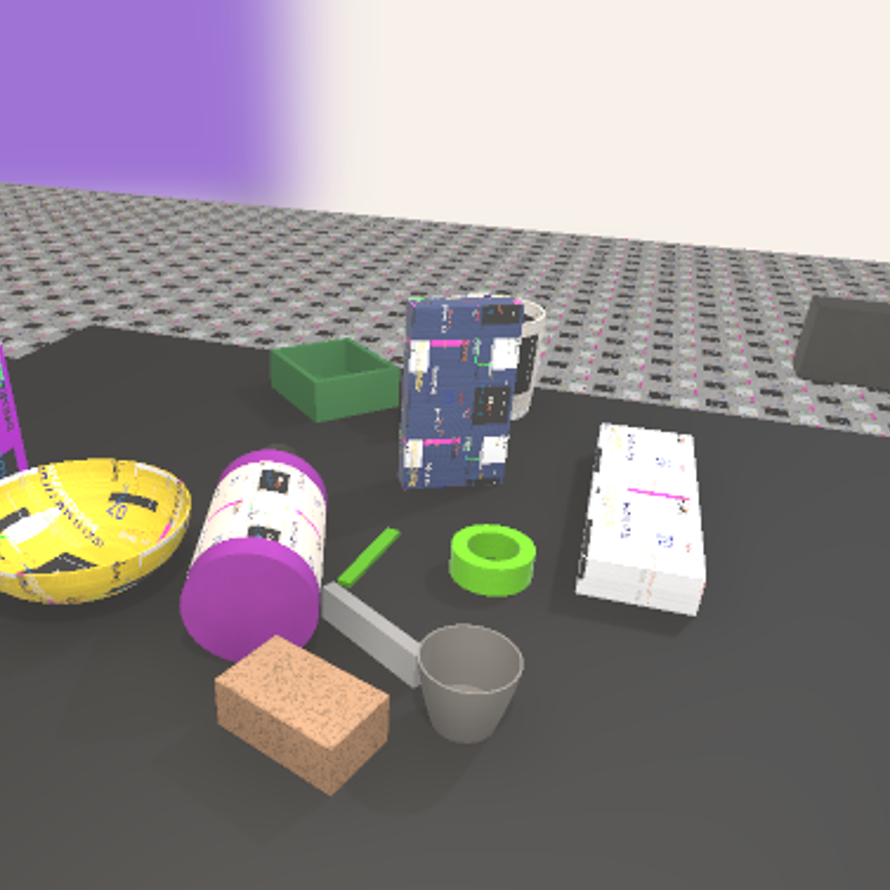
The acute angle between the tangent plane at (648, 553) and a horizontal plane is 1 deg.
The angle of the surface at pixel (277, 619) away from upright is 0 deg.
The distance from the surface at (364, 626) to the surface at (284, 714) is 8.6 cm.
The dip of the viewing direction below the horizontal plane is 25 deg.
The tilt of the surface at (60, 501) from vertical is 39 deg.
